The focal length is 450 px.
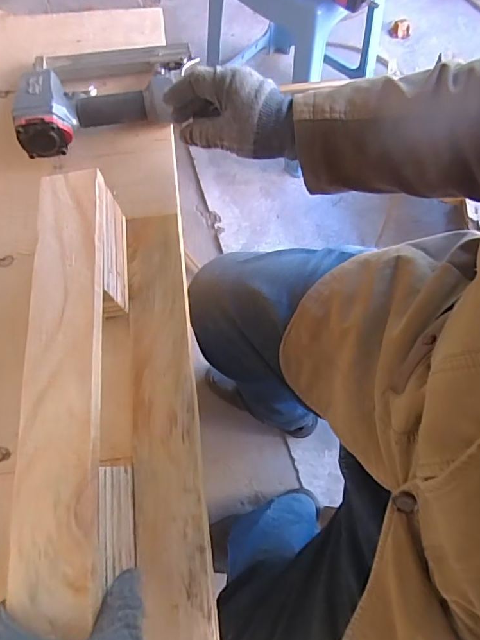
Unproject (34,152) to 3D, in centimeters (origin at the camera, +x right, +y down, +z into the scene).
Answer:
(-24.3, -20.4, 53.4)

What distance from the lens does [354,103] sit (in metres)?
0.398

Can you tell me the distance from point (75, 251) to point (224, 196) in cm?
83.8

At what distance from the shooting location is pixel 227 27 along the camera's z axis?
1310mm

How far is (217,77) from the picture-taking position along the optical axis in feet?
1.362

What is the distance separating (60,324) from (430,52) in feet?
4.748

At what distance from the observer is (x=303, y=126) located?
411mm

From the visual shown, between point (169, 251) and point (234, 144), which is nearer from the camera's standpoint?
point (234, 144)

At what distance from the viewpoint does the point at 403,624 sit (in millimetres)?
391

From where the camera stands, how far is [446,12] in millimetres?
1283

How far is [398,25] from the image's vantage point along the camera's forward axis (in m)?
1.288

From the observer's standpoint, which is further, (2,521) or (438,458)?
(2,521)

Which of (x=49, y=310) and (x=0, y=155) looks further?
(x=0, y=155)

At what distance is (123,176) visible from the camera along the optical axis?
560mm

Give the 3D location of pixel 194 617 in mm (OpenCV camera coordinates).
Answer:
(-36, 246, 403)

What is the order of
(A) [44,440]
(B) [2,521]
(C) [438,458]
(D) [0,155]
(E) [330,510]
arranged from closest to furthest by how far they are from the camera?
(C) [438,458] < (A) [44,440] < (B) [2,521] < (D) [0,155] < (E) [330,510]

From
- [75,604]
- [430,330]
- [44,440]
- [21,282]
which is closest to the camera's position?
[75,604]

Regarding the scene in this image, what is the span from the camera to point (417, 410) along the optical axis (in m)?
0.363

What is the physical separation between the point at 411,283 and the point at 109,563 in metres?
0.378

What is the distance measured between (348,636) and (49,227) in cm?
46.2

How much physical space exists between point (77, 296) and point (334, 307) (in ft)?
0.929

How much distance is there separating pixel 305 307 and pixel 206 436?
1.800 ft

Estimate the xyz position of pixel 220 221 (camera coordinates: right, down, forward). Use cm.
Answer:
(-4.8, -27.5, 118.9)
